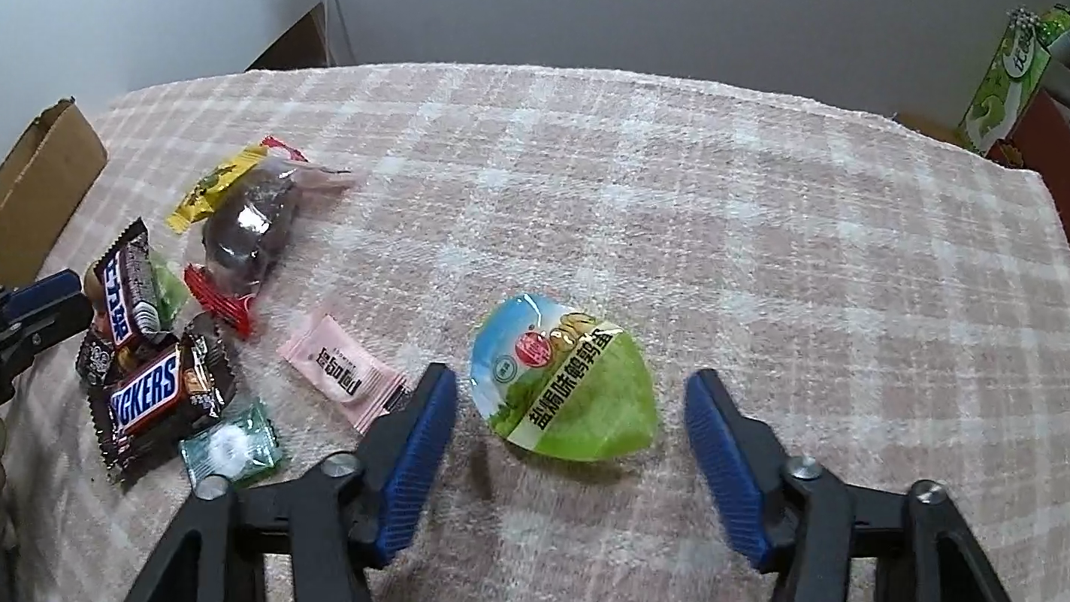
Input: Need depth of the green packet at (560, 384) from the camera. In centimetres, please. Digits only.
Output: 10.8
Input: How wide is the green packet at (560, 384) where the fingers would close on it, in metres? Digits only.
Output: 0.050
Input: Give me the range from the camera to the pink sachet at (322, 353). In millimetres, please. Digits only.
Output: 130
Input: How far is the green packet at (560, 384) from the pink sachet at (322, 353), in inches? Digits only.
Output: 3.1
